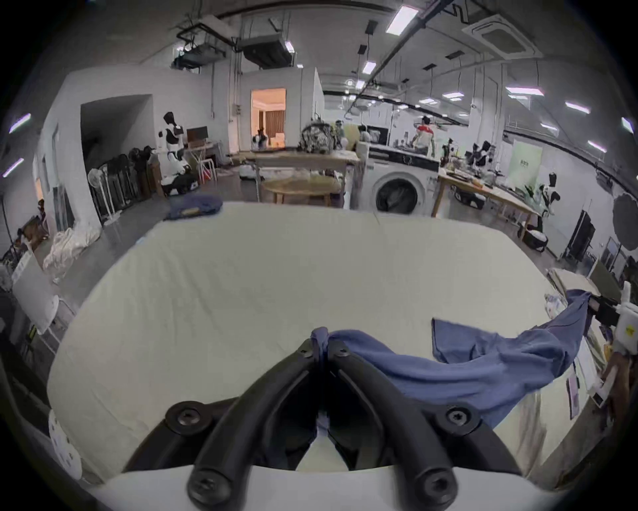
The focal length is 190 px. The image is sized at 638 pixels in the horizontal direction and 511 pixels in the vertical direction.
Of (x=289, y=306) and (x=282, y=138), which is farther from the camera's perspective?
(x=282, y=138)

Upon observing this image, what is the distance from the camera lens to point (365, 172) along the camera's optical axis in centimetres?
124.1

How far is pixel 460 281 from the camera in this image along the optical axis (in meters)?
0.50

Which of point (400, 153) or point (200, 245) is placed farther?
point (400, 153)

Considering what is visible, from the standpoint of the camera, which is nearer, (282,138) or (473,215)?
(473,215)

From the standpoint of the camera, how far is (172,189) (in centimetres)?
257.1

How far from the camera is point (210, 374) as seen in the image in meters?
0.26

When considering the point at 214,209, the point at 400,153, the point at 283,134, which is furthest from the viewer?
the point at 283,134

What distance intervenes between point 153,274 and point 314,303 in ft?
1.59

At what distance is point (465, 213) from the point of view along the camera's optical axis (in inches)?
121.84

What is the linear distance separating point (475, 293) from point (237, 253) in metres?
0.76

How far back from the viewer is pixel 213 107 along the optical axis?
12.592ft

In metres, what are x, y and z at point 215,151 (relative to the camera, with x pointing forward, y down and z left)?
(4.464, -3.045, 3.020)

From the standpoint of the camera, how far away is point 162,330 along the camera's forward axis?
30.1cm

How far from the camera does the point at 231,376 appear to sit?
267mm

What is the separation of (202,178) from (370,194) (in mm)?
3640

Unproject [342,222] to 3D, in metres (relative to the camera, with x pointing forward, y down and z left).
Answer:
(0.767, -0.137, -0.096)

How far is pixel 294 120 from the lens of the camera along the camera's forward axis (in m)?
4.83

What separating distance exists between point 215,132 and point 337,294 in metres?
6.20

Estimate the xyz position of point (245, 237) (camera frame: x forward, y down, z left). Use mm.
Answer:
(617, -63, 255)

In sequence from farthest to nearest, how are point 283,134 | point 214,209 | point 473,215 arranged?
point 283,134 > point 473,215 > point 214,209

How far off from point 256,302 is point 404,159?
1321mm

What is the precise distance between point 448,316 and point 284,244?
52.9 centimetres
